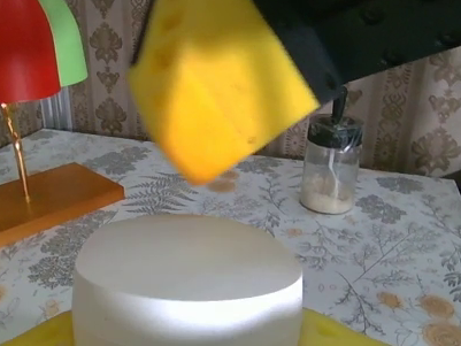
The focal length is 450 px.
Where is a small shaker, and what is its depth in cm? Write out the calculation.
Position in the image: (330, 164)
Edges: (306, 146), (358, 153)
Size in pixels = √((358 - 306)² + (153 - 146)²) = 52 px
True size ≈ 5.9 cm
Distance = focal length × true size / size in pixels = 450 × 5.9 / 52 = 51.1 cm
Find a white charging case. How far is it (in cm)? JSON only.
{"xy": [187, 335], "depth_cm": 5.9}
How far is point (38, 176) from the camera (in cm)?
61.3
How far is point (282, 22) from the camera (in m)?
0.129
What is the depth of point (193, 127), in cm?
9.7
